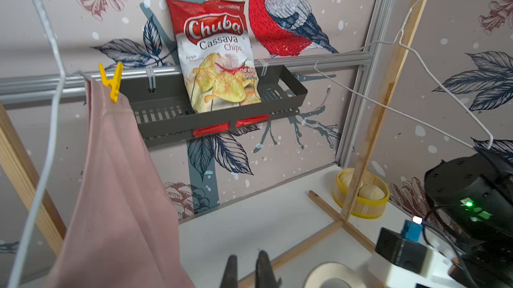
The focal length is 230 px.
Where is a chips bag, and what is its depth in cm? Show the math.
Position in the image: (210, 29)
Endpoints: (205, 2), (225, 108)
Apparent size = sqrt((225 - 205)^2 + (108 - 2)^2) = 108 px
Real size ≈ 23.1 cm
Depth = focal length * real size / apparent size = 230 * 23.1 / 108 = 49.2 cm
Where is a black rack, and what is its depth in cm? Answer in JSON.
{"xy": [167, 120], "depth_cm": 39.2}
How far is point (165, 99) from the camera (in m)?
0.50
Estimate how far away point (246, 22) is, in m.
0.58
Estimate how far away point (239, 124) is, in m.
0.49
